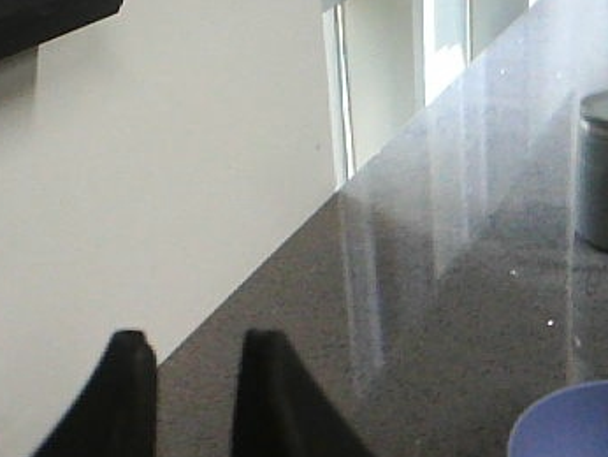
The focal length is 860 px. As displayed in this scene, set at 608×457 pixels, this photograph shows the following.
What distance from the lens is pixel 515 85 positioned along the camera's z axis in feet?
3.773

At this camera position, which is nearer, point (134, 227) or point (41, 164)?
point (41, 164)

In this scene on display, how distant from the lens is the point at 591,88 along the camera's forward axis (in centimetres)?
111.7

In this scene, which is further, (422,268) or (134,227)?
(422,268)

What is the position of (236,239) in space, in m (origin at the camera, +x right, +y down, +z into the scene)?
(-0.058, 0.010, 0.745)

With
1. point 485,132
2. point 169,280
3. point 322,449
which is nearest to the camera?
point 322,449

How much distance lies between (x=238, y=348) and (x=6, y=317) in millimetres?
221

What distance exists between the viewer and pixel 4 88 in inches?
18.59

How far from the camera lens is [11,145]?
0.485 m

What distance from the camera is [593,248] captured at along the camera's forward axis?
792 millimetres

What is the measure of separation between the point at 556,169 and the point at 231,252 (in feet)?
1.245

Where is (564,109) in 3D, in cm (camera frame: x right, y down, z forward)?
(30.5, -14.2, 106.2)

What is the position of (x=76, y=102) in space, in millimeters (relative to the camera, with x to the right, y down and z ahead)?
(-142, -78, 528)

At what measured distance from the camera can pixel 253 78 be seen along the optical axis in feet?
2.355

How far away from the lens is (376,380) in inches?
25.69

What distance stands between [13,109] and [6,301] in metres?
0.116

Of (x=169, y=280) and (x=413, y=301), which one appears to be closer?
(x=169, y=280)

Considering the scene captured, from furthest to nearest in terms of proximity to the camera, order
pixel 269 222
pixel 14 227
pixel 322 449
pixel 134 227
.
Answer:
pixel 269 222
pixel 134 227
pixel 14 227
pixel 322 449

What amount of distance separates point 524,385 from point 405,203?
0.929 ft

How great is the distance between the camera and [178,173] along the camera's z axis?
2.118ft

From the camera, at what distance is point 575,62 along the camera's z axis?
3.960 ft

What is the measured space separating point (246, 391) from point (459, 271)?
0.684 meters

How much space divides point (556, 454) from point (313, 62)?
419mm
